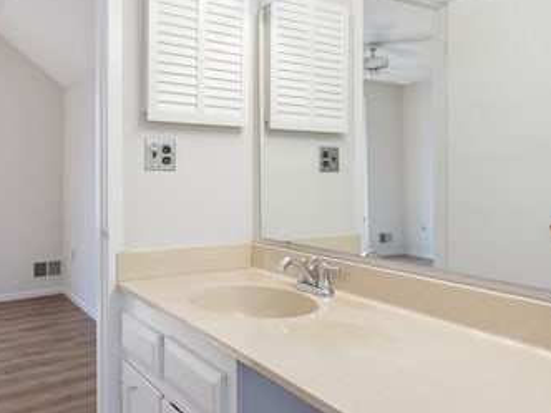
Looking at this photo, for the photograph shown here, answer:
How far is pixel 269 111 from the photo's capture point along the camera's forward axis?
1.83m

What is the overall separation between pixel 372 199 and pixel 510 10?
0.66 m

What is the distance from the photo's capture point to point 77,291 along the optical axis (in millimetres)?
4110

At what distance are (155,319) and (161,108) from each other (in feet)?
2.31

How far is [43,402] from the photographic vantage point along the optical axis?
2367mm

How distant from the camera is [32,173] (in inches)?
168

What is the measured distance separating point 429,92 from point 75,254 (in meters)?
3.65

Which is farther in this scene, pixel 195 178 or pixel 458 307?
pixel 195 178

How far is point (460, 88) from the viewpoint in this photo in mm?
1246

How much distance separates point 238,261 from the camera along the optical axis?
183 centimetres

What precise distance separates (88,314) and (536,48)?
11.9ft

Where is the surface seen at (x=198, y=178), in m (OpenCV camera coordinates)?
(-0.29, -0.11, 1.74)

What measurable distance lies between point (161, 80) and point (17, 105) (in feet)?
10.6

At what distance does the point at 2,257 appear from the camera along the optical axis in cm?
415

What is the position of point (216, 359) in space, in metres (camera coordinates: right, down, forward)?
(-0.13, 0.34, 1.07)

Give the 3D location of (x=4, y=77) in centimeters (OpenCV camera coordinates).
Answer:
(-242, -115, 406)

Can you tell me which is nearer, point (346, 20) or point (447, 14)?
point (447, 14)

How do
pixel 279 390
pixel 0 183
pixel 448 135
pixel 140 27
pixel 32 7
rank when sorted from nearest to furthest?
pixel 279 390 → pixel 448 135 → pixel 140 27 → pixel 32 7 → pixel 0 183

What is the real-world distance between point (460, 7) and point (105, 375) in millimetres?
1560

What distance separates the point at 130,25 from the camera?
1563mm

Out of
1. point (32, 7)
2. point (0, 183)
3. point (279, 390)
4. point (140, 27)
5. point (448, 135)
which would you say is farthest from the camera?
point (0, 183)

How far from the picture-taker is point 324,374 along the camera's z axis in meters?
0.88
